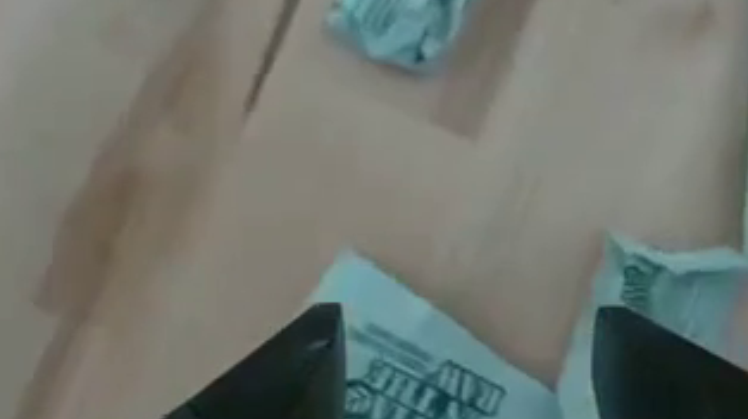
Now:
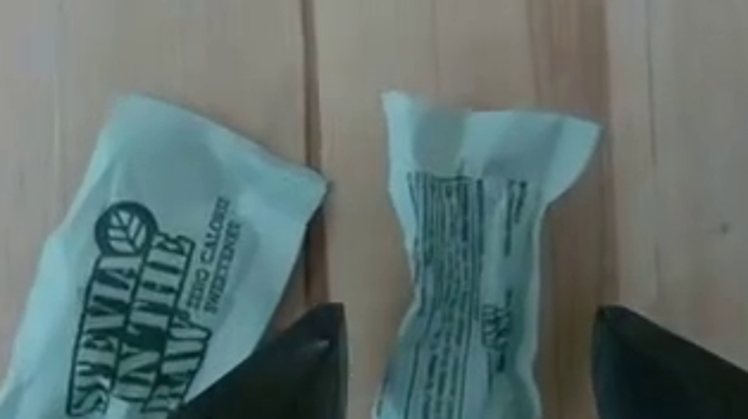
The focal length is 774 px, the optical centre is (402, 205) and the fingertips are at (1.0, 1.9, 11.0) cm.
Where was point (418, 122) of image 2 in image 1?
out of view
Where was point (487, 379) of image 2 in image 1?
out of view
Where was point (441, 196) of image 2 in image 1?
out of view
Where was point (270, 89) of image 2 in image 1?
out of view
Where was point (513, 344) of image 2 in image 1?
out of view
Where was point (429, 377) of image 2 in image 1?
out of view
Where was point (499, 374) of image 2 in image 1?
out of view
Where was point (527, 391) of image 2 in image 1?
[452, 17]
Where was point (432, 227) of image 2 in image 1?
out of view
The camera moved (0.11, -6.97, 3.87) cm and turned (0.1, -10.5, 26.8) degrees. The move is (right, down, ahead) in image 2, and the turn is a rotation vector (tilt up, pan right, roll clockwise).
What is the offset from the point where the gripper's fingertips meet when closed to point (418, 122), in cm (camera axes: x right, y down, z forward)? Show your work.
Match in image 1: out of view, so can't triangulate
Depth by eye ~ 10.7 cm
Right of the camera = (x - centre x) * depth / focal length = (418 - 402) * 10.7 / 774 = 0.2 cm
Down from the camera = (y - centre y) * depth / focal length = (122 - 205) * 10.7 / 774 = -1.1 cm
Offset = (right, down, depth) - fingertips = (0.2, -1.1, 10.7) - (1.0, 1.9, 11.0) = (-0.8, -3.0, -0.3) cm
Between the fingers? no
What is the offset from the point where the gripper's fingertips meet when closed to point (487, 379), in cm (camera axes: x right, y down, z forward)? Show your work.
Match in image 1: out of view, so can't triangulate
Depth by eye ~ 10.8 cm
Right of the camera = (x - centre x) * depth / focal length = (487 - 402) * 10.8 / 774 = 1.2 cm
Down from the camera = (y - centre y) * depth / focal length = (379 - 205) * 10.8 / 774 = 2.4 cm
Offset = (right, down, depth) - fingertips = (1.2, 2.4, 10.8) - (1.0, 1.9, 11.0) = (0.2, 0.5, -0.2) cm
Between the fingers? yes
